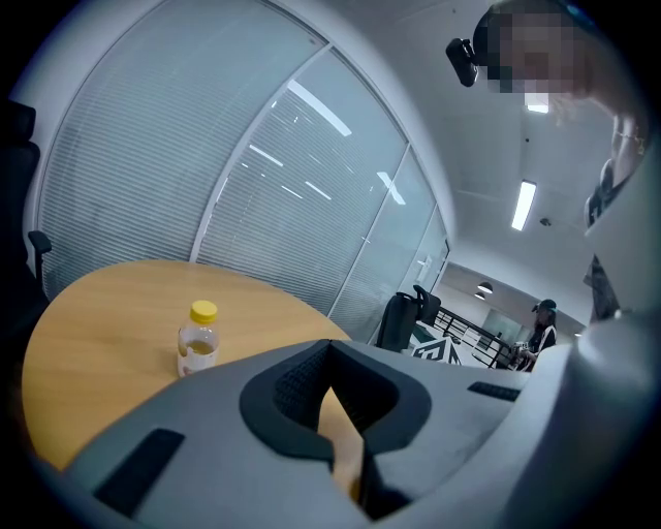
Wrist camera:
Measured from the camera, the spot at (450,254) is 11.0 ft away.
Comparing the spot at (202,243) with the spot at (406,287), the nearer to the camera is the spot at (202,243).
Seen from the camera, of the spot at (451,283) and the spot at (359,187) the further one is the spot at (451,283).
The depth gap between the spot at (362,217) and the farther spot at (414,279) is 3.7 ft.
